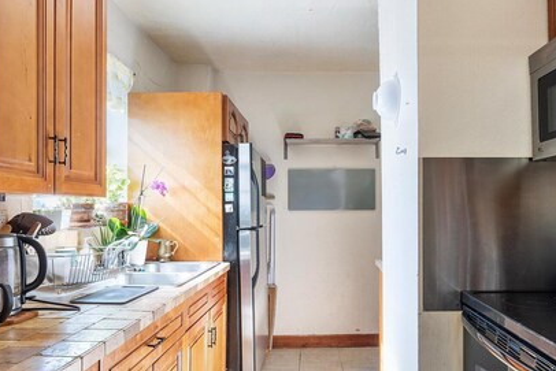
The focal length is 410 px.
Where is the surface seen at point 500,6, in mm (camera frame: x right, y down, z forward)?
(837, -670, 1524)

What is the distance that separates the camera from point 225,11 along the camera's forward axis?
8.85ft

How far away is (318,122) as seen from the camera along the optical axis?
372 cm

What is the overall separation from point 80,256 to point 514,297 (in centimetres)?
169

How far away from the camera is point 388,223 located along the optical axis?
2096mm

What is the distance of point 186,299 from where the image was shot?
1.77 metres

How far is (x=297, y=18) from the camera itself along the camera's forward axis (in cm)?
275

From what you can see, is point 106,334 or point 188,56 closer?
point 106,334

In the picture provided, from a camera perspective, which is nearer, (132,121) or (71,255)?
(71,255)

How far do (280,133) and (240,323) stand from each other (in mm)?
1769

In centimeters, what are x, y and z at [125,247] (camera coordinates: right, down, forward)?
(-79, 33, 221)

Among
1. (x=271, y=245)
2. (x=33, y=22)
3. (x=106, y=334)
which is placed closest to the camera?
(x=106, y=334)

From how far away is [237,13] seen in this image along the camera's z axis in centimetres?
271

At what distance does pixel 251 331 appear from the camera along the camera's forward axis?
2735 mm

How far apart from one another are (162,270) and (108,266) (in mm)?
562

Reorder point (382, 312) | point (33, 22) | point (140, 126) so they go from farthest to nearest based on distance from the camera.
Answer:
point (140, 126), point (382, 312), point (33, 22)

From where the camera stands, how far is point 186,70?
3663 millimetres

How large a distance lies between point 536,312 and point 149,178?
2314mm

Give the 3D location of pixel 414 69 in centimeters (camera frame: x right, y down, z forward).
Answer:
(52, -44, 156)

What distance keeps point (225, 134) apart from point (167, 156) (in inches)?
15.5

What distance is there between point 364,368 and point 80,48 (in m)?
2.72

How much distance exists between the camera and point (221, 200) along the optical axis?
269 cm
